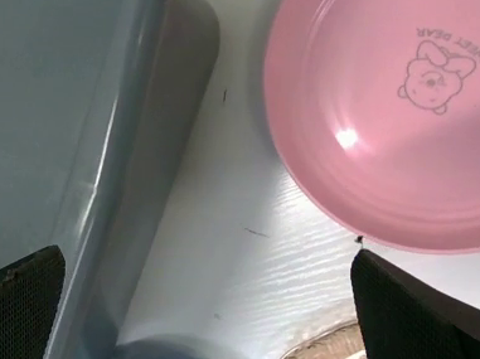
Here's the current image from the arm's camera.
Input: Pulling the plastic bin at (14,52) to centre it in the picture: is the trailing edge its right or left side?
Output: left
Input: Which vertical line of a 3x3 composition grid lies farther from the pink plate at (442,59): right or left?
Output: left
